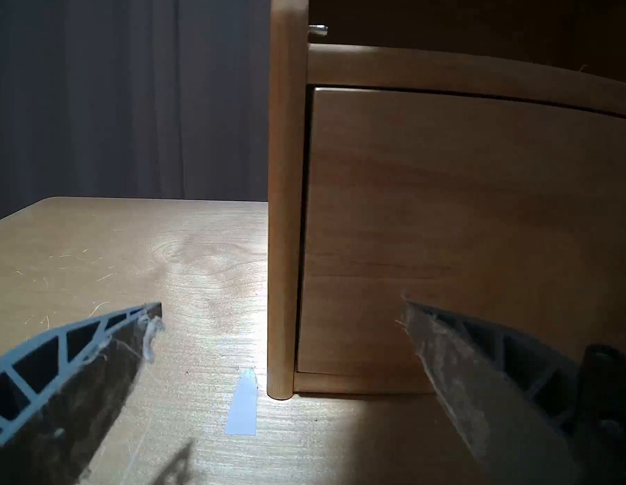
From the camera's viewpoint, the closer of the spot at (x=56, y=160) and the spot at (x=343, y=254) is the spot at (x=343, y=254).
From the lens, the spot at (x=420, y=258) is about 0.155 meters away.
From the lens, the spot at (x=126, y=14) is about 0.618 meters away.
